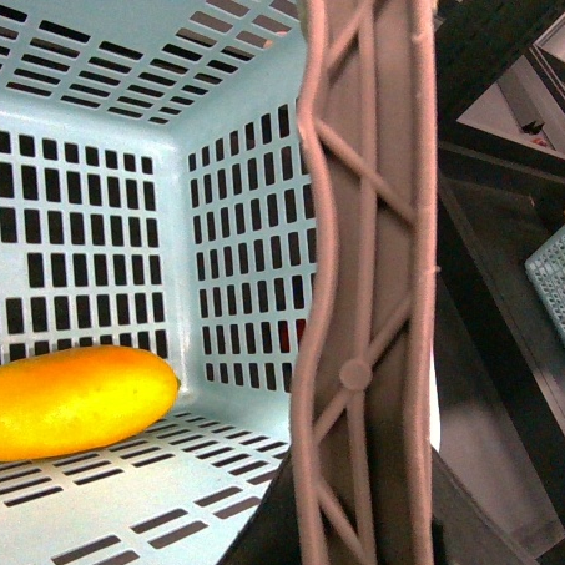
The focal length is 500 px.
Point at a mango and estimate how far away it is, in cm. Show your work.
Location: (66, 402)
Edge pixels: (48, 355), (69, 452)
Span in pixels = √((69 − 48)² + (452 − 355)²) = 99 px
Physical span ≈ 5.3 cm
Distance from the camera = focal length × physical span ÷ span in pixels = 500 × 5.3 ÷ 99 = 26.8 cm
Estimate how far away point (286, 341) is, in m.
0.297
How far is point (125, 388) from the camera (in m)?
0.269
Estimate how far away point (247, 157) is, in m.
0.307
